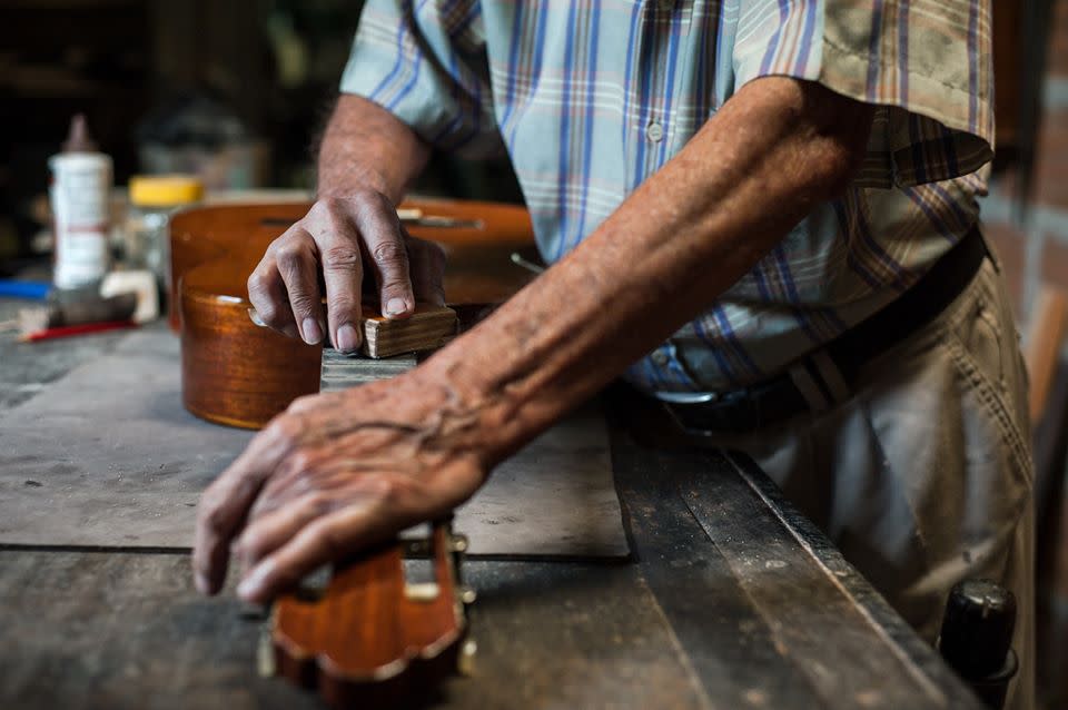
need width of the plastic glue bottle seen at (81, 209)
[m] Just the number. 0.05
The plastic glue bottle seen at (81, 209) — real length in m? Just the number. 0.17
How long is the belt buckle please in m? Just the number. 0.06
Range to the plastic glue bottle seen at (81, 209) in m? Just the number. 1.61
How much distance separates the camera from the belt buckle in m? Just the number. 1.27
